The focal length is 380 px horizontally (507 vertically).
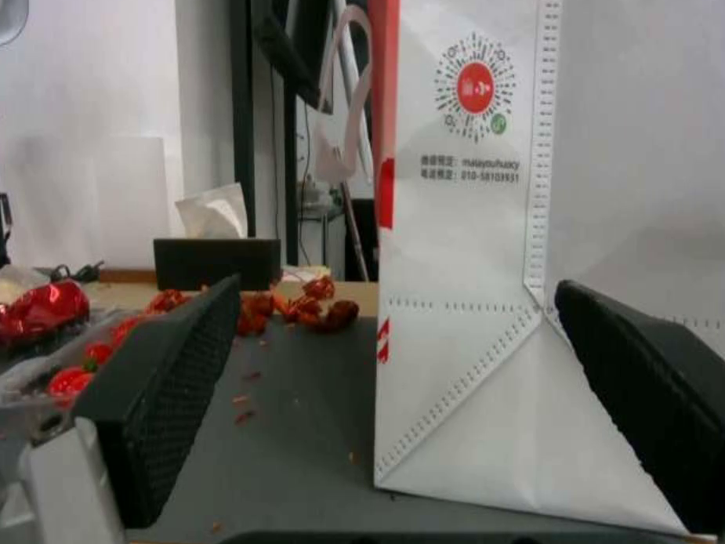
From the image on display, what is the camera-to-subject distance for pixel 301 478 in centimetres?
27.5

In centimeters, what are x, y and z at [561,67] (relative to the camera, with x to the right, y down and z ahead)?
(11.2, -8.7, 20.9)

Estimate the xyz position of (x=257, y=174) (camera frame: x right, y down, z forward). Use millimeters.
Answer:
(-303, -212, 1084)

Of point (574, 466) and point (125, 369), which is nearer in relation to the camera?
point (125, 369)

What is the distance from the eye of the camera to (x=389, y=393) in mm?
246

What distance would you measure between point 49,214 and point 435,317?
1.021m

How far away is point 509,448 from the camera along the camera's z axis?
0.772 ft

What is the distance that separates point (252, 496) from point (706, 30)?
0.335 metres

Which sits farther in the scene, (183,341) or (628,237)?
(628,237)

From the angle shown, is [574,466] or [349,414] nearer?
[574,466]

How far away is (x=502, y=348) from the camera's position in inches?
9.07

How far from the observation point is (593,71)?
205 millimetres

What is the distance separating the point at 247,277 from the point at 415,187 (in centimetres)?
59.8

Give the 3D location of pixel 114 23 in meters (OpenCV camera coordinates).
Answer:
(-0.539, -0.406, 0.810)

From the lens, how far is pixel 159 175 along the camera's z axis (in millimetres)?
805

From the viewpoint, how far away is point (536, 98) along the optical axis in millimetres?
214

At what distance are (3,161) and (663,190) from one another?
1.204m

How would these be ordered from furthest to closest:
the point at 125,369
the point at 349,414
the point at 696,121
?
the point at 349,414, the point at 696,121, the point at 125,369

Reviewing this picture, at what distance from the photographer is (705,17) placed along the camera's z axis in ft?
0.611

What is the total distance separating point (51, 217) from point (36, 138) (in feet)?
0.445

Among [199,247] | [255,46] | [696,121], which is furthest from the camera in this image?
[255,46]

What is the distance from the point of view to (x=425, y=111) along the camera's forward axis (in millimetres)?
225

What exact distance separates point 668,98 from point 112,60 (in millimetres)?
989
